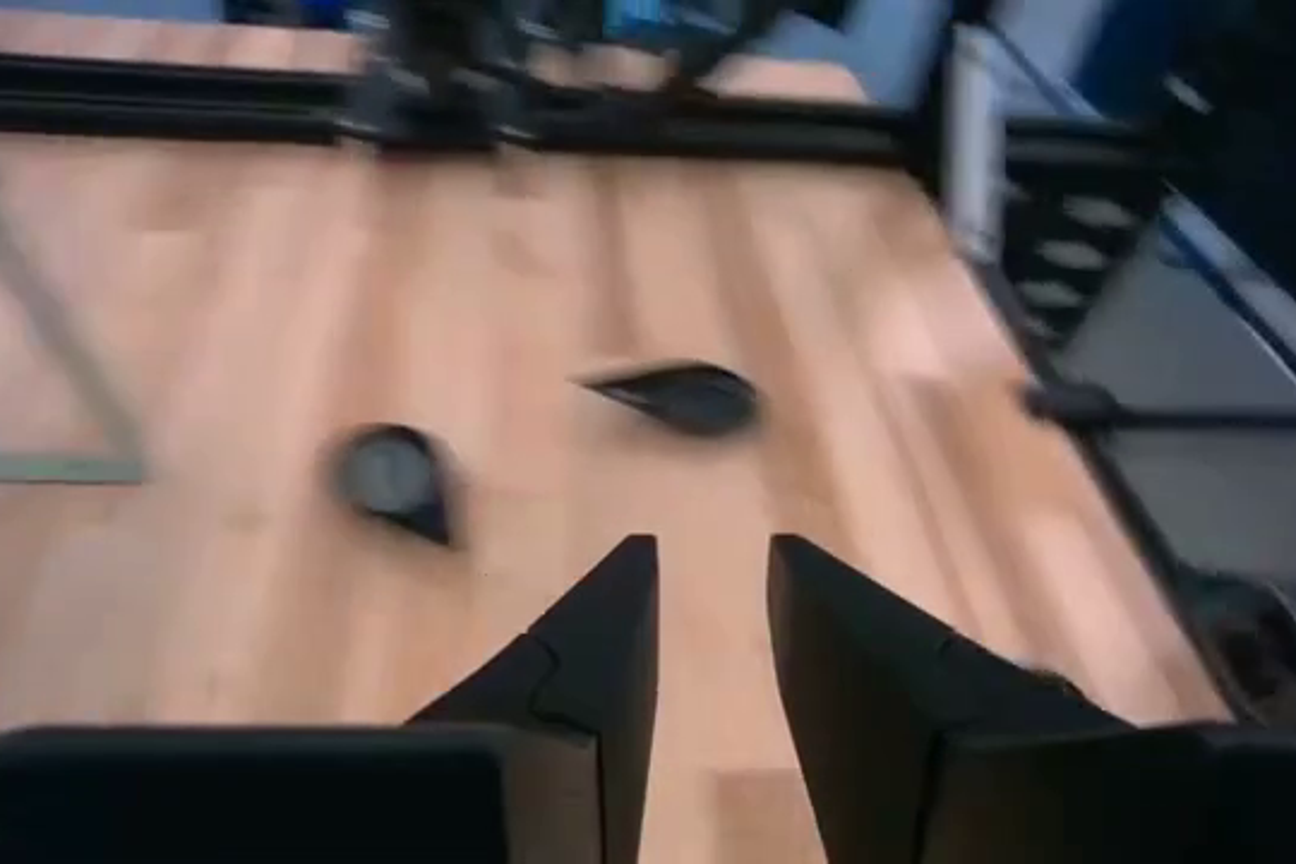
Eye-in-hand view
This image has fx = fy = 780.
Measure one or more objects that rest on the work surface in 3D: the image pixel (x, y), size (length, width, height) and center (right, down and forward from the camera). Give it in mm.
- black teardrop-shaped object: [692, 397], [88, 34, 17], [14, -17, 406] mm

